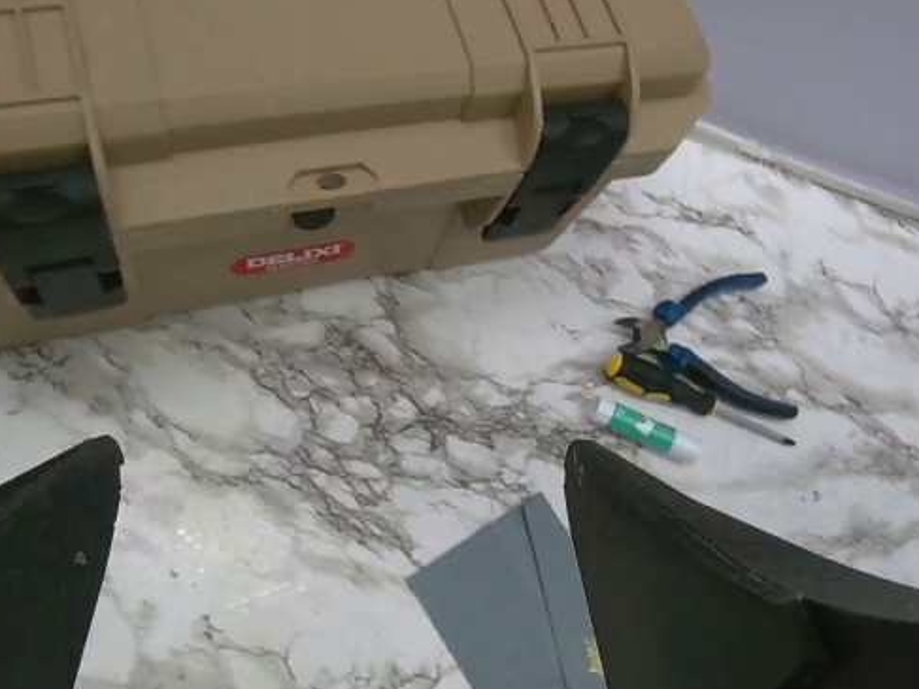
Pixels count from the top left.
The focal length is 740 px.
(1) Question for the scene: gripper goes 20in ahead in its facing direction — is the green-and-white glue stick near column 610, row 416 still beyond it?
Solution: nope
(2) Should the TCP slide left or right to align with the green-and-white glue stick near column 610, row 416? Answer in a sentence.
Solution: In this image, the green-and-white glue stick near column 610, row 416 sits on the gripper's right.
